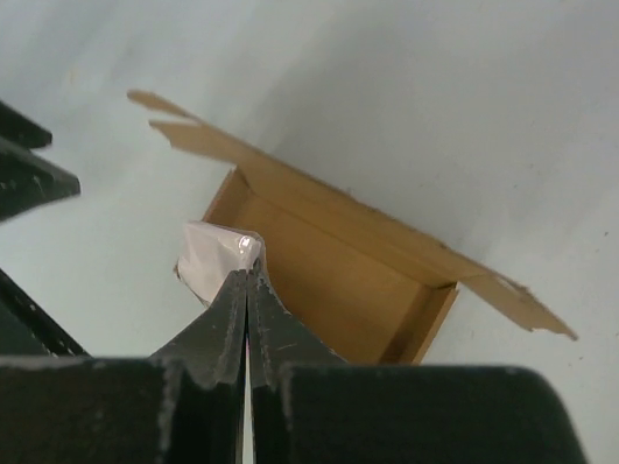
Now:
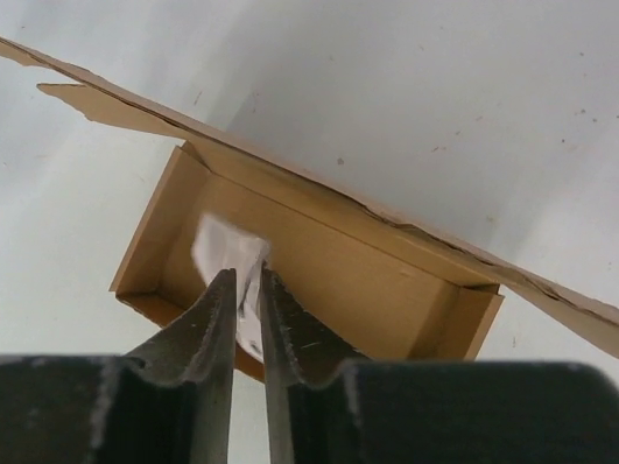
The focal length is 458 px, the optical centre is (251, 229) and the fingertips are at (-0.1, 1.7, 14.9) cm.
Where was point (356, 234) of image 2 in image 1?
[355, 244]
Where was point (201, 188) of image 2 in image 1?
[243, 203]
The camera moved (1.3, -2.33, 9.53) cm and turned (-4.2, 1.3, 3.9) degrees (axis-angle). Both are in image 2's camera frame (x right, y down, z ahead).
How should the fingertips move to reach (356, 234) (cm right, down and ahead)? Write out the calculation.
In image 1: (355, 244)
Lens distortion: small
With the camera's turn undone = (355, 244) rotated by (4.2, -1.3, -3.9) degrees = (344, 204)
Shift in y = 204 - 234 = -30 px
Pixels from centre = 204 - 229 = -25 px
Depth = (focal length × move down - pixels from centre × move ahead) / shift = (458 × (-2.33) - (-25) × 9.53) / (-30) = (-1067.14 - (-238.25)) / (-30) = -828.89 / (-30) = 27.6 cm
Right of the camera = (x - centre x) × depth / focal length = (356 - 251) × 27.6 / 458 = 6.3 cm
Down from the camera = (y - centre y) × depth / focal length = (234 - 229) × 27.6 / 458 = 0.3 cm
Offset = (right, down, depth) - fingertips = (6.3, 0.3, 27.6) - (-0.1, 1.7, 14.9) = (6.4, -1.4, 12.7) cm
If I closed now, would that point be between the fingertips? no
